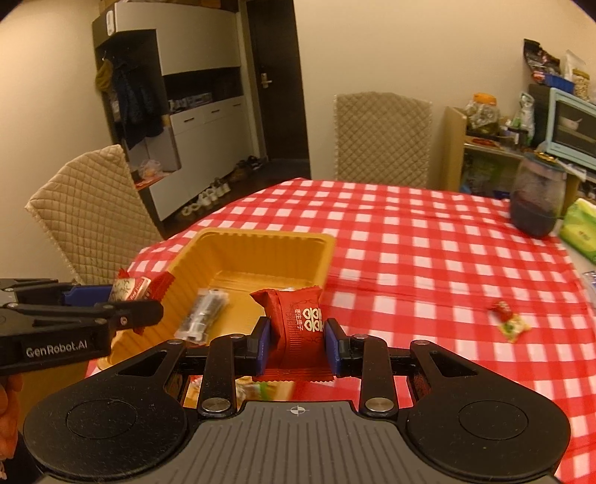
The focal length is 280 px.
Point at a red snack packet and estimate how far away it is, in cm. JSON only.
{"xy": [298, 357], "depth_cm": 12.8}
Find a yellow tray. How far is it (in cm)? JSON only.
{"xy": [241, 263], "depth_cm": 43.3}
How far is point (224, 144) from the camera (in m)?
2.712
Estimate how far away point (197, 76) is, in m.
2.196
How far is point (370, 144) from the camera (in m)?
1.140
